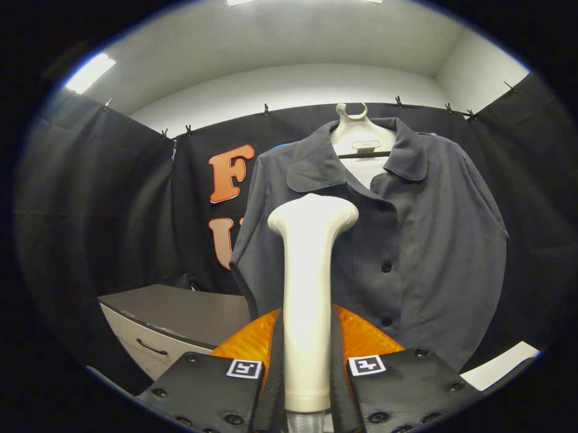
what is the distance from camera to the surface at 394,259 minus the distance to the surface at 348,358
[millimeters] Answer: 181 mm
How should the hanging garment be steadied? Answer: Hold it gently by the fabric near its lower edge, without pulling hard enough to drag it off the hanger.
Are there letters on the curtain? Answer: Yes, there are orange and red letters on the black curtain.
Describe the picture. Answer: A gripper holds a white, handle-shaped tool in front of a dark grey garment on a white hanger, with black curtains and a low cabinet behind.
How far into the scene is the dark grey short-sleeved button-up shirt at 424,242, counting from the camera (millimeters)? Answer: 240 mm
